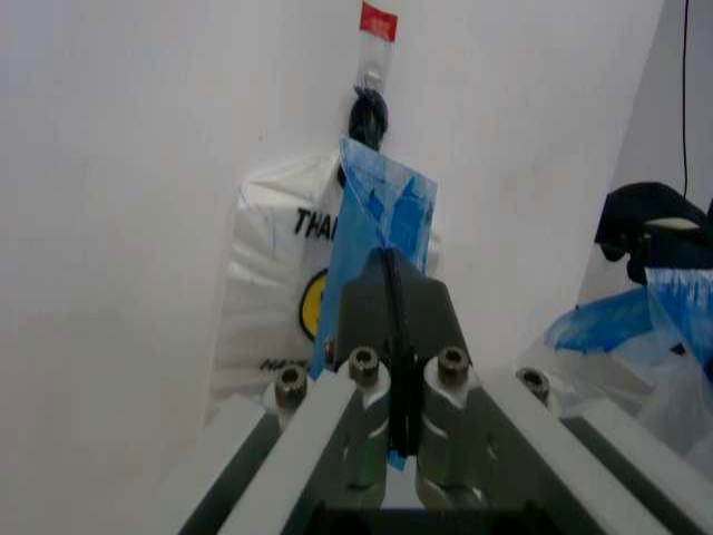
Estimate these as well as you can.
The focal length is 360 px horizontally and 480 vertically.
is the surface at x=567, y=176 behind the surface at x=115, y=183 depth-wise
Yes
is the surface at x=577, y=168 behind the surface at x=299, y=136 depth-wise
Yes
Please verify whether the lens is less than 900 mm from the surface at x=261, y=381.
Yes
i need the depth for the surface at x=296, y=201
Measure in mm.
~436 mm
